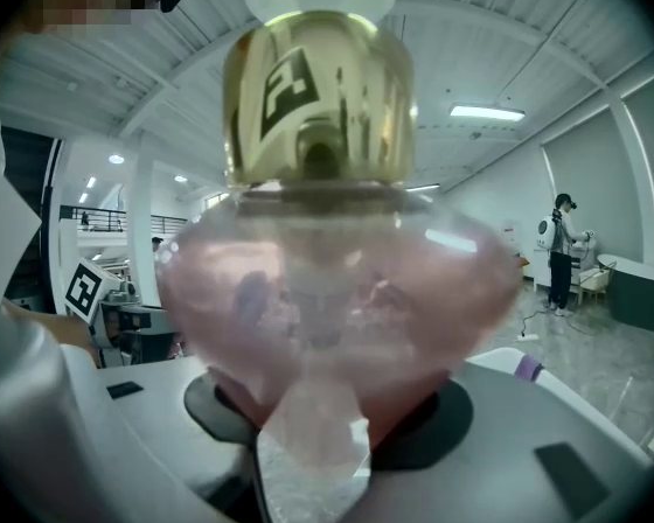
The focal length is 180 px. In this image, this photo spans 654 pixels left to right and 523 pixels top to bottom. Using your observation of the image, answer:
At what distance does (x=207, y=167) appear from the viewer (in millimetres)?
2360

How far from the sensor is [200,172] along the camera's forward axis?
221.5 centimetres

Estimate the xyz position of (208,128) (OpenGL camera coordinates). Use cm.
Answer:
(-146.4, 160.1, -157.5)

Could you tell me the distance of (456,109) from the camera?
1307mm

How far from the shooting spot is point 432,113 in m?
1.81

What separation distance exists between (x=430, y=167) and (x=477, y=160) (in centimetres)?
136.6

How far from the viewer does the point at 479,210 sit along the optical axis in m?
3.93

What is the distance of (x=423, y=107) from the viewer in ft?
5.60

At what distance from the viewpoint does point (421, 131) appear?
222.7 centimetres

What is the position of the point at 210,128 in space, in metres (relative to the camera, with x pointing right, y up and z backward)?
(-1.443, 1.610, -1.593)

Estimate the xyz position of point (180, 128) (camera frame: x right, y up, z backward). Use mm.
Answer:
(-1745, 1535, -1384)

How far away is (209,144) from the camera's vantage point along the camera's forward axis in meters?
1.86

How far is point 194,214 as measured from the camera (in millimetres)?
7807
